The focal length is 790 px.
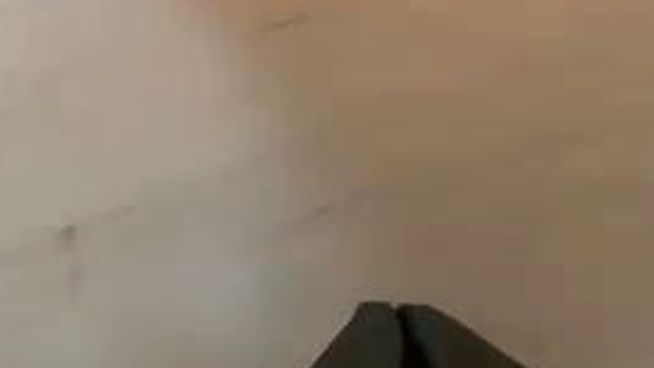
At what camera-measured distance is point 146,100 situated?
4.28 inches

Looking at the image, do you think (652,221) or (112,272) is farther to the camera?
(112,272)

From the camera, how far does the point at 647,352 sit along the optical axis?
9.5 centimetres

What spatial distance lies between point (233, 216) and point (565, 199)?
1.72 inches

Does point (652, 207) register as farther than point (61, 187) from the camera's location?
No

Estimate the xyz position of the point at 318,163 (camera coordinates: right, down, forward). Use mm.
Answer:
(-1, -3, 103)

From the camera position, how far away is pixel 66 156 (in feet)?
0.374

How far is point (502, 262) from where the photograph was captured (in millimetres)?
98

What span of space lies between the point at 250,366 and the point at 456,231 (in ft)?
0.117

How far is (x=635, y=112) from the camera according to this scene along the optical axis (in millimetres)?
91

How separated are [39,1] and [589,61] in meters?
0.074

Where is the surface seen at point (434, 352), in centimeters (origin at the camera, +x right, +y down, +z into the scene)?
(1.2, 1.9, 8.8)

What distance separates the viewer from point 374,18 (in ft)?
0.320

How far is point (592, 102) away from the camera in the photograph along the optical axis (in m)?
0.092

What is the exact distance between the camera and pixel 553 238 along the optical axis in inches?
3.76

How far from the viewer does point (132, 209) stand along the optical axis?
0.112 metres

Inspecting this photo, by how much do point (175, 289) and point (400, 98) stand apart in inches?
1.68

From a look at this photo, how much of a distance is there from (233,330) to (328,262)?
0.018 metres

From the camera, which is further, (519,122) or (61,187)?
(61,187)

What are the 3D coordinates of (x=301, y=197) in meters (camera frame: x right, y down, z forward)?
(-0.003, 0.002, 0.104)
